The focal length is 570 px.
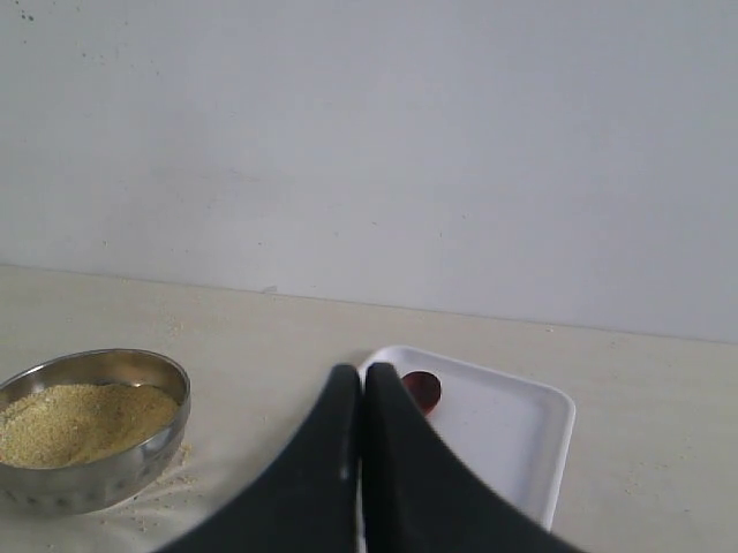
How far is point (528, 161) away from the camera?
608 mm

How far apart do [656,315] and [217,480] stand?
51.0 cm

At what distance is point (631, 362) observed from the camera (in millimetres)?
604

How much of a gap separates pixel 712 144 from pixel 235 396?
52.1cm

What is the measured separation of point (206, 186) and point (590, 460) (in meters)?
0.503

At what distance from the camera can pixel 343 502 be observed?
0.069 meters

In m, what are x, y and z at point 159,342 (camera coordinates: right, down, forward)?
(-0.217, 0.095, 0.600)

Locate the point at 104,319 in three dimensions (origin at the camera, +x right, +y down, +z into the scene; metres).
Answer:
(-0.296, 0.076, 0.646)

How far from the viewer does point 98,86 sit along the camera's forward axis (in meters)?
0.661

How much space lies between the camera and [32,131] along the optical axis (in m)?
0.701

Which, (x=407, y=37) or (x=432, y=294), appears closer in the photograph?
(x=407, y=37)

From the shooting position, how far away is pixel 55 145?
2.308 ft

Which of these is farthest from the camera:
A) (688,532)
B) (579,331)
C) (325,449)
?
(579,331)

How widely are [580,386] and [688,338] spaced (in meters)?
0.195

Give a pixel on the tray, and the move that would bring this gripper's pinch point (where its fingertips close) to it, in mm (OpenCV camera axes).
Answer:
(507, 427), offset (120, 117, 365)

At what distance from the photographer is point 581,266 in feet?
2.121

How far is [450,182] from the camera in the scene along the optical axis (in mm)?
633

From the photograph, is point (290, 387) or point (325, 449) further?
point (290, 387)
